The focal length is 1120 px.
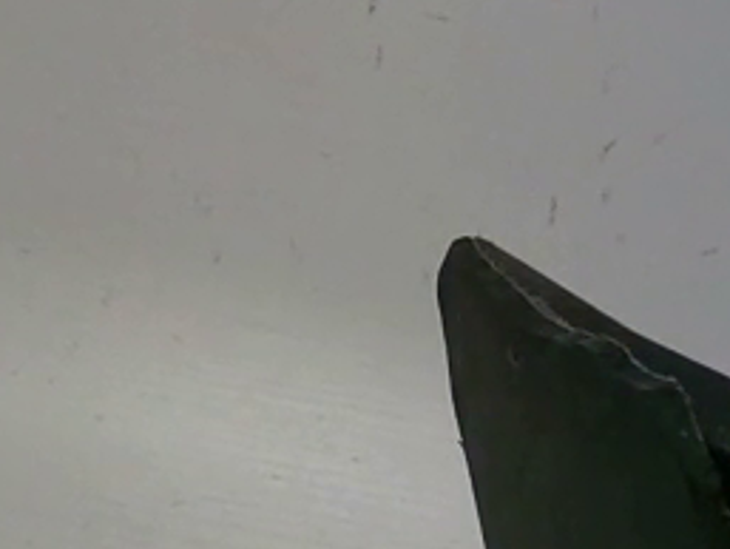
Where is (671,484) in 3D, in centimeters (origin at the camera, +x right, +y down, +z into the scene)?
(2.2, 1.5, 8.9)

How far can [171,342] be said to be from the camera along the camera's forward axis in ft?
1.387

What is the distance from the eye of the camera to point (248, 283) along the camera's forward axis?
0.440 metres

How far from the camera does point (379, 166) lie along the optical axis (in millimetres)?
476

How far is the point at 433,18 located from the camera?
523 millimetres

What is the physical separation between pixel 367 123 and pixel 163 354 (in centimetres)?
14.0

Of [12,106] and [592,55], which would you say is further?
[592,55]

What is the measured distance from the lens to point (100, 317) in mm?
423

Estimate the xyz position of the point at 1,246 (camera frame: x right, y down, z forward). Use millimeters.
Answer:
(-145, -11, 431)

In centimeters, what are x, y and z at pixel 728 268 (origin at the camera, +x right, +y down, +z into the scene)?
(14.4, -0.4, 47.6)

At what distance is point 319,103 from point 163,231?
0.095 m

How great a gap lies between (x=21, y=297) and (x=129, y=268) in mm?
44

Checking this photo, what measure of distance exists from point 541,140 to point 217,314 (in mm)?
164

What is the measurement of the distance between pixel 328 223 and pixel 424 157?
5.5 cm

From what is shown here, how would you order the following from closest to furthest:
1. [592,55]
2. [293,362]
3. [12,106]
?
[293,362]
[12,106]
[592,55]

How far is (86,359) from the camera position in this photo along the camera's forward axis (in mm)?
414

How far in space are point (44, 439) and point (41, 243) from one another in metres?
0.082

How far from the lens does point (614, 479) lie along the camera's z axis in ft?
0.327

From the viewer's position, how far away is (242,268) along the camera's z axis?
44.3cm

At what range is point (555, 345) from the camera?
4.44 inches

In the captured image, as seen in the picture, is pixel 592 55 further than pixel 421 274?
Yes

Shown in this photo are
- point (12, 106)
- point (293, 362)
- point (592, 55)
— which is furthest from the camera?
point (592, 55)
